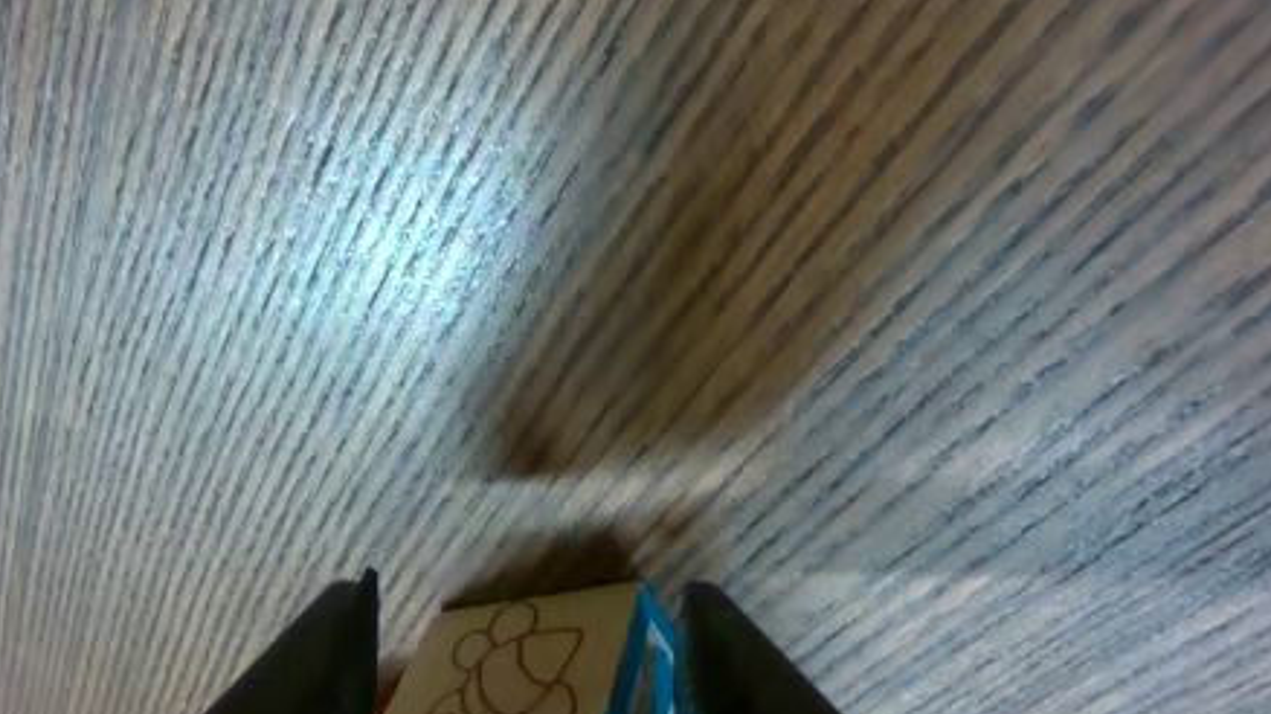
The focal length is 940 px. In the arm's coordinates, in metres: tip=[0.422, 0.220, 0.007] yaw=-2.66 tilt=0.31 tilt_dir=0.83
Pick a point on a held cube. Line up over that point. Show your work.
Held cube: pixel (512, 683)
Going straight down, the gripper lands at: (563, 516)
Gap right in the image ~ -0.002 m
Gap up in the image ~ -0.011 m
Image right, in the arm's axes = (cos(yaw), sin(yaw)) = (cos(-2.66), sin(-2.66)) = (-0.886, -0.463)
Image up, in the arm's axes = (-sin(yaw), cos(yaw)) = (0.463, -0.886)
Move = gap right * image right + gap up * image up = -0.002 * (-0.886, -0.463) + (-0.011) * (0.463, -0.886) = (-0.003, 0.011) m
Goal = tip + move = (0.422, 0.220) + (-0.003, 0.011) = (0.419, 0.231) m
Length of the move = sqrt((-0.003)**2 + 0.011**2) = 0.011 m
Lined up before the move (within 0.02 m)? 0.011 < 0.02, so yes
